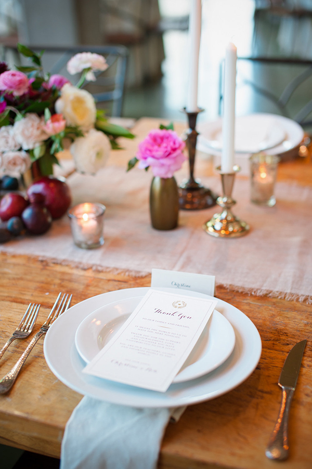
the mercury glass votive holder at <263, 178> - width: 0.051 meters
required jaw opening for the white taper candle at <229, 110>: 0.018 meters
the butter knife z distance from camera: 0.739 meters
the brass candlestick holder at <193, 185> distance to camera: 1.246 meters
deeper of the mercury glass votive holder at <263, 178> and the white taper candle at <229, 110>: The mercury glass votive holder
the brass candlestick holder at <193, 185> grip opening: 0.077 meters
